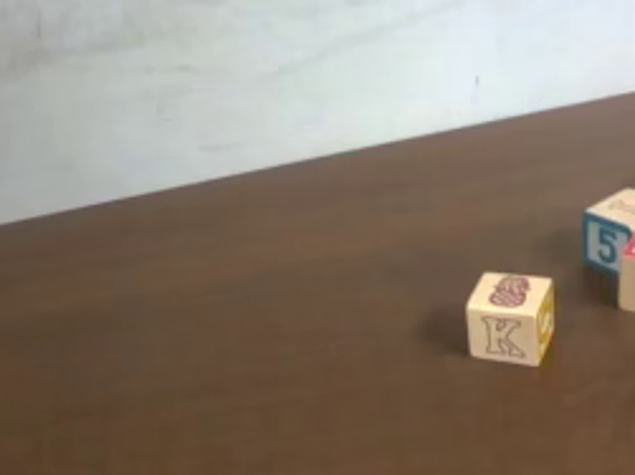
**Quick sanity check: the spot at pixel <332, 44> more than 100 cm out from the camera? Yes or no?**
no

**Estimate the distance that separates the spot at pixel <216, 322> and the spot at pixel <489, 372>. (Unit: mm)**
153 mm

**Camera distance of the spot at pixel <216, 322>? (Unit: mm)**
455 mm

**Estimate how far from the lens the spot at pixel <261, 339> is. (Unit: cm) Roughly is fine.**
43 cm

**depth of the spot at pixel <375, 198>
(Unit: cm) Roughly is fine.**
56 cm

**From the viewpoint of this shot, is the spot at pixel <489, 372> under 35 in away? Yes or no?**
yes

